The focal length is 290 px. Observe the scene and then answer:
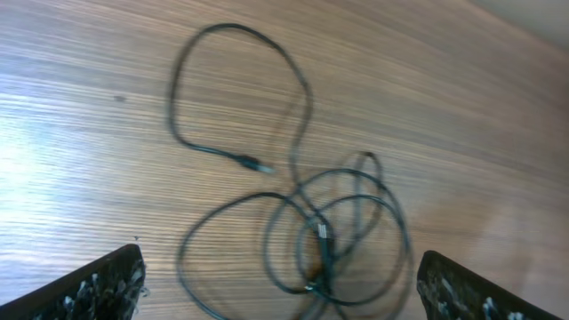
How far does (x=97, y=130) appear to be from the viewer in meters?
0.21

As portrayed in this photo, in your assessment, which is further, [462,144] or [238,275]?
[462,144]

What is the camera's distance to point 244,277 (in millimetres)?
241

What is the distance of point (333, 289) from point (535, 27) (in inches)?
20.92

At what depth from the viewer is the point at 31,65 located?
0.673 ft

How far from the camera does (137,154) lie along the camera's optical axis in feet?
0.73

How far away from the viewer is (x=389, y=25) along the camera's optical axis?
0.34m

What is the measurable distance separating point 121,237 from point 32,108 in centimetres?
11.0

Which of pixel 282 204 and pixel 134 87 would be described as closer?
pixel 134 87

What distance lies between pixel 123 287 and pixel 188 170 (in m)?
0.16

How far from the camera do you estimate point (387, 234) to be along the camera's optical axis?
0.993ft

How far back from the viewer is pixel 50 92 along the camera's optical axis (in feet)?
0.68

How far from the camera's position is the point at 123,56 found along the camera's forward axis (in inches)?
9.00

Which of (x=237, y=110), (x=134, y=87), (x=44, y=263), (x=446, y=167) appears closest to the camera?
(x=44, y=263)

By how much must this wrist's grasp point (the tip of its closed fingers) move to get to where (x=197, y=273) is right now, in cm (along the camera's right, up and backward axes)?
(-6.8, -5.6, -13.3)

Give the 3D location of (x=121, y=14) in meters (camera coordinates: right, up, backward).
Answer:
(-0.133, 0.119, -0.232)

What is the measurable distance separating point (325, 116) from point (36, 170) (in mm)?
240

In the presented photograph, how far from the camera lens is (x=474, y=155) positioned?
0.37m

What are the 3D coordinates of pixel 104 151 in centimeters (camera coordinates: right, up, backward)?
(-13.6, 0.7, -21.5)

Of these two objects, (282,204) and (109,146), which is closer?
(109,146)

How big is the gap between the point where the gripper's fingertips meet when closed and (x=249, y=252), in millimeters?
160

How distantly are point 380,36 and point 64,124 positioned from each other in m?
0.32

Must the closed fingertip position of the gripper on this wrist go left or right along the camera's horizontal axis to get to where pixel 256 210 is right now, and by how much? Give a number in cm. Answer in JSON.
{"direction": "left", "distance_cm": 2.4}

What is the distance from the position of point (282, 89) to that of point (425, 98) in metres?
0.19

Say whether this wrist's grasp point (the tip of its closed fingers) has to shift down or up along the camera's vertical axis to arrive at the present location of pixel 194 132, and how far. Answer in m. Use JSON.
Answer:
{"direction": "up", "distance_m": 0.058}

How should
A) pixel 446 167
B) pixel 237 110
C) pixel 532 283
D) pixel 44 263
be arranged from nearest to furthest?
pixel 44 263 → pixel 237 110 → pixel 446 167 → pixel 532 283

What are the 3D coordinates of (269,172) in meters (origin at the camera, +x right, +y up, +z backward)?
(-0.014, -0.011, -0.262)
